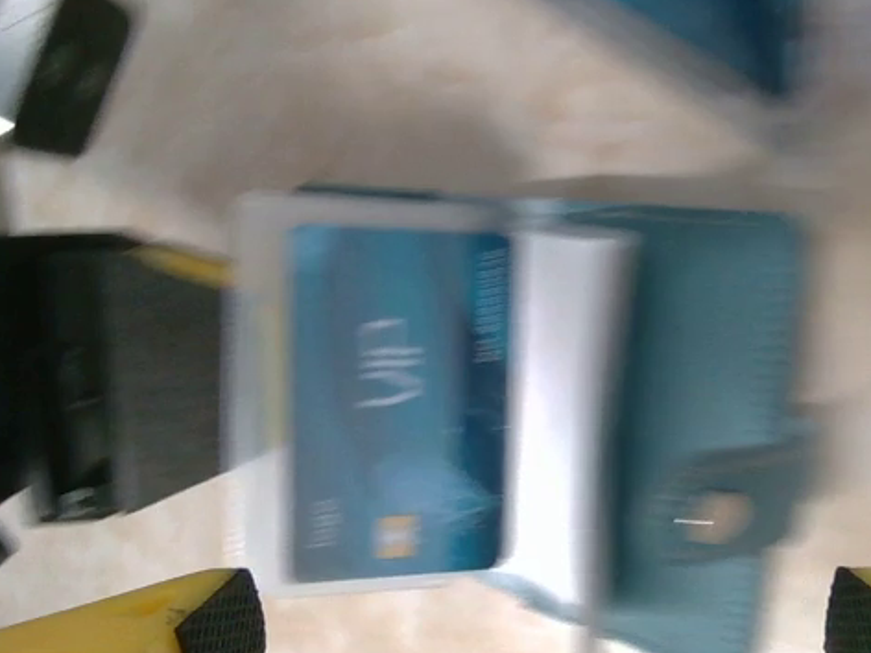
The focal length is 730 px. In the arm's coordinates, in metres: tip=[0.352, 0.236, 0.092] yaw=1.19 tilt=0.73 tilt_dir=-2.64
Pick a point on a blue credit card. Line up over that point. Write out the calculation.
Blue credit card: at (399, 312)
Going straight down, the gripper lands at: (664, 536)
Offset right in the picture ~ -0.070 m
Offset up in the picture ~ 0.039 m
Picture right, in the arm's axes = (cos(yaw), sin(yaw)) = (cos(1.19), sin(1.19)) = (0.372, 0.928)
Picture up, in the arm's axes = (-sin(yaw), cos(yaw)) = (-0.928, 0.372)
Move = offset right * picture right + offset up * picture up = -0.070 * (0.372, 0.928) + 0.039 * (-0.928, 0.372) = (-0.062, -0.050) m
Target = tip + move = (0.352, 0.236) + (-0.062, -0.050) = (0.290, 0.186) m
Length of the move = sqrt((-0.062)**2 + (-0.050)**2) = 0.080 m
Lined up to begin with (within 0.02 m)? 0.080 >= 0.02, so no
